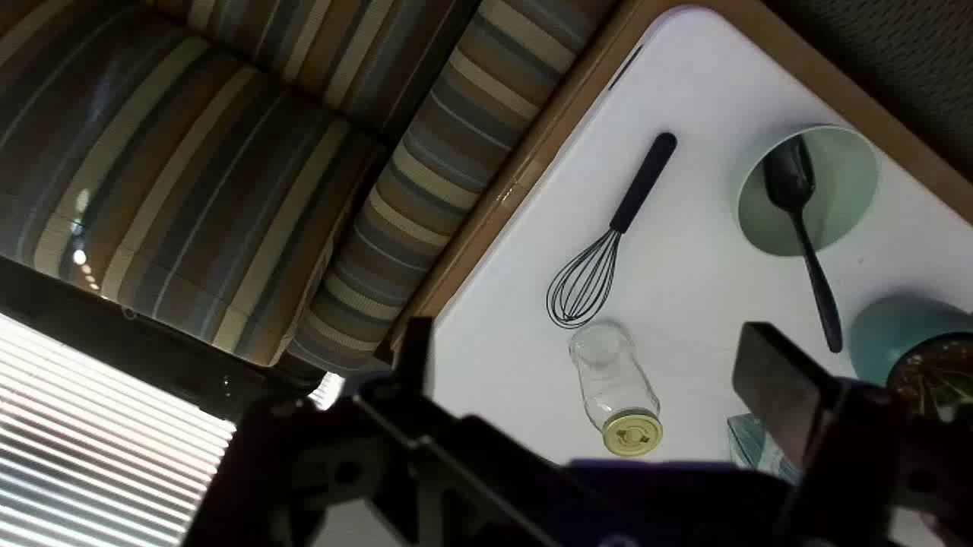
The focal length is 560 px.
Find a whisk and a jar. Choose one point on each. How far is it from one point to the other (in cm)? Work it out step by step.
Whisk: pixel (586, 265), depth ≈ 71.7 cm
Jar: pixel (611, 377), depth ≈ 67.4 cm
Difference across the image ≈ 13.8 cm
Depth difference = 71.7 - 67.4 = 4.3 cm
Straight-line distance = √(difference across the image² + depth difference²) = √(13.8² + 4.3²) = 14.5 cm
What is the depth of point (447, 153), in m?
0.694
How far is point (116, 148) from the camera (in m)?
0.669
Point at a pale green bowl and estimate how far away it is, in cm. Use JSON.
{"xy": [851, 182], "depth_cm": 62.3}
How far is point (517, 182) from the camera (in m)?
0.703
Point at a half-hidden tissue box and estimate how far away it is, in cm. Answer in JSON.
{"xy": [748, 441], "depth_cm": 82.3}
